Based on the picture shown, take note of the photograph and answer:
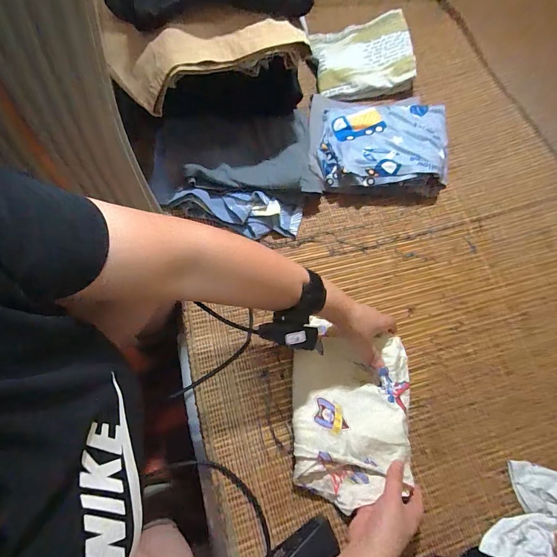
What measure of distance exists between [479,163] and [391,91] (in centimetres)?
23.2

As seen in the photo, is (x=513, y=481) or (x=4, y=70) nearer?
(x=4, y=70)

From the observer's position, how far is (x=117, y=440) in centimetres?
25.7

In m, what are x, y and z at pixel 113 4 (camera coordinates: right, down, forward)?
(-0.215, -0.357, 0.412)

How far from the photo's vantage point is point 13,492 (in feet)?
0.60

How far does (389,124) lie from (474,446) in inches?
21.68

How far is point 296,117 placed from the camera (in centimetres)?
58.6

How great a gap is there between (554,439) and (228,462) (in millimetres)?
486

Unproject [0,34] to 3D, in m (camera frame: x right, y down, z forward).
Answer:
(-0.186, -0.163, 0.212)

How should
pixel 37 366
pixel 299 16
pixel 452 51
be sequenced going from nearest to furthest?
pixel 37 366 < pixel 299 16 < pixel 452 51

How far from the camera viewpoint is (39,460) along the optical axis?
200 millimetres

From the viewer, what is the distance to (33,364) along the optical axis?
20.2cm

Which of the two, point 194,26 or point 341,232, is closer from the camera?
point 194,26

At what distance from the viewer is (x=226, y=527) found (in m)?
0.38

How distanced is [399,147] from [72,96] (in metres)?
0.49

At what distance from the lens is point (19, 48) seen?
0.729ft

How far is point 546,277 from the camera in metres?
0.55

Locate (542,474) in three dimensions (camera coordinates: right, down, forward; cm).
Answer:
(37.9, 28.0, 45.3)

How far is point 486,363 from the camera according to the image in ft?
1.66

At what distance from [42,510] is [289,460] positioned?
30.3cm

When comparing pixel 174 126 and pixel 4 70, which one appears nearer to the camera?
pixel 4 70

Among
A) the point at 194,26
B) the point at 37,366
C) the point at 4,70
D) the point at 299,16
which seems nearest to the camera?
the point at 37,366

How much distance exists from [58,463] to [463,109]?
0.85 metres
